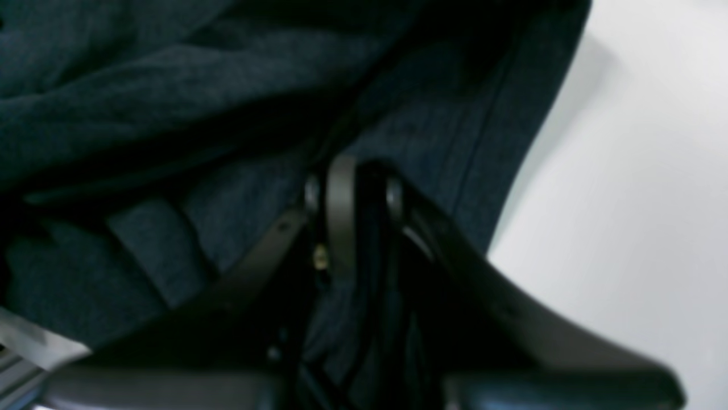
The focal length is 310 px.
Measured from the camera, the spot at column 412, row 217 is 8.8cm away.
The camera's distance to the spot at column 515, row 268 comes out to 12.1cm.
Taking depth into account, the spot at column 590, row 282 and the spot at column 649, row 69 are 7.9cm apart.
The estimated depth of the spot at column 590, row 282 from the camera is 11.9cm.
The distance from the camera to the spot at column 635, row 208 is 11.3cm.
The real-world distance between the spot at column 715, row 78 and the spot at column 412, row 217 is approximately 11.8cm.
